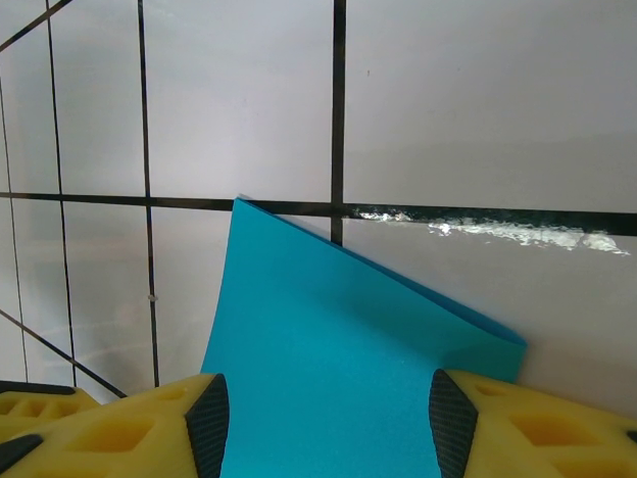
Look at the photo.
<question>Distance between the surface at (575, 201) and the surface at (604, 395) please
(A) 3.6cm (B) 6.3cm (C) 2.1cm</question>
<answer>A</answer>
<question>Distance between the surface at (580, 191) and the surface at (58, 131) please
(A) 17.0cm (B) 25.4cm</question>
<answer>B</answer>
<question>Distance between the surface at (102, 161) and the surface at (433, 439) please
(A) 108.1cm (B) 60.1cm (C) 18.6cm (D) 33.4cm</question>
<answer>C</answer>
<question>ok so the surface at (58, 131) and the surface at (338, 244), which one is further away from the camera in this shot
(A) the surface at (338, 244) (B) the surface at (58, 131)</question>
<answer>B</answer>
<question>is the camera less than 42cm away from the surface at (102, 161)
(A) No (B) Yes</question>
<answer>B</answer>
<question>I need the depth offset of the surface at (433, 439) relative to the surface at (604, 395), please.
(A) 1.1cm (B) 9.2cm (C) 2.2cm (D) 4.5cm</question>
<answer>C</answer>
<question>Under 4cm from the camera, the surface at (575, 201)?
(A) No (B) Yes</question>
<answer>A</answer>
<question>Depth reading at the surface at (580, 191)?
(A) 10.8cm (B) 7.3cm</question>
<answer>B</answer>
